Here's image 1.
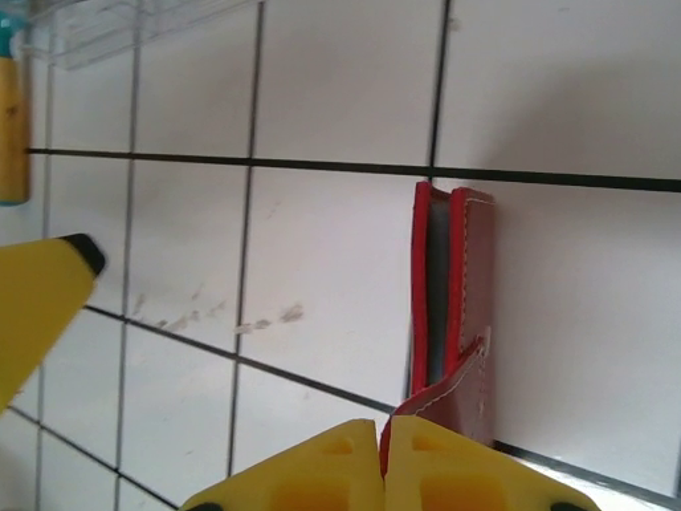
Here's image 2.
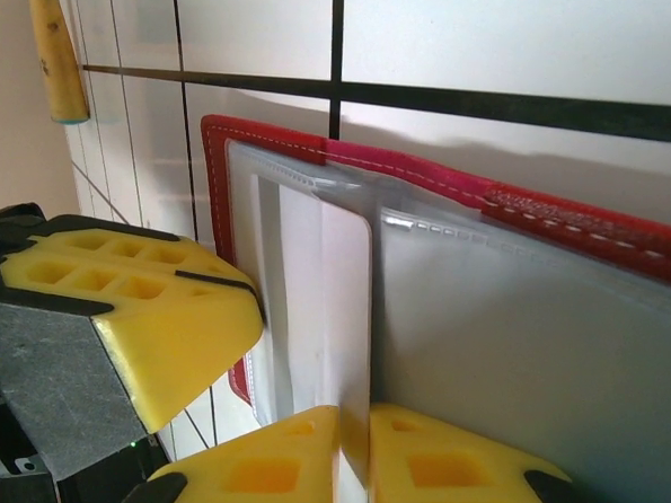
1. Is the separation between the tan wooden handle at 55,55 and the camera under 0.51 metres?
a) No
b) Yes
b
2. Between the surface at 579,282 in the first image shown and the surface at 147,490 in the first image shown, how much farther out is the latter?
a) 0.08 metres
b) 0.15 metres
b
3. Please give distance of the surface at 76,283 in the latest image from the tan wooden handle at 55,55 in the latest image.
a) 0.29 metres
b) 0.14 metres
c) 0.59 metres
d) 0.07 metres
a
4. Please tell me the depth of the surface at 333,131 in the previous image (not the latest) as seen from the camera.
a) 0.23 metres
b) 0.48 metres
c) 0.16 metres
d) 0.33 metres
a
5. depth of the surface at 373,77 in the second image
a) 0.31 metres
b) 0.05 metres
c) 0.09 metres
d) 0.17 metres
c
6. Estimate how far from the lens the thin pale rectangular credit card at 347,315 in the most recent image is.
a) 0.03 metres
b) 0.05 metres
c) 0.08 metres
c
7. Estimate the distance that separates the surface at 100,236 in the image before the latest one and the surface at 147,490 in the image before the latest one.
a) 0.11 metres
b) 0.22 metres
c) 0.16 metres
c
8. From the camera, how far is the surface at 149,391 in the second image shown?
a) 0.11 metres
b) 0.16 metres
a
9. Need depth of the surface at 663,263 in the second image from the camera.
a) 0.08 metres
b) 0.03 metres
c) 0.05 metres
c
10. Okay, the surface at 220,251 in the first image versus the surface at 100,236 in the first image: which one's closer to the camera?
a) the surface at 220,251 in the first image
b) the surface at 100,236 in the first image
a
